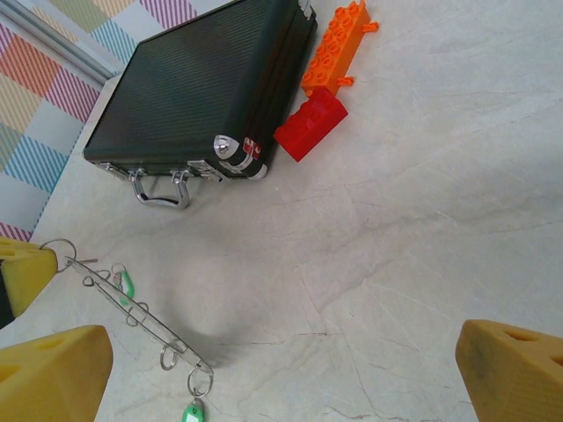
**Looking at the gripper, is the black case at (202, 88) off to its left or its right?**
left

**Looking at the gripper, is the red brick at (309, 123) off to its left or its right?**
right

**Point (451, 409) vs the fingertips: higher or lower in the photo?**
lower

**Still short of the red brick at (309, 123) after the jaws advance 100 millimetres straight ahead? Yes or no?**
yes

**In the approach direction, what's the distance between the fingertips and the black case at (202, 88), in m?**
0.300

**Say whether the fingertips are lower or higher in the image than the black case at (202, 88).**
lower

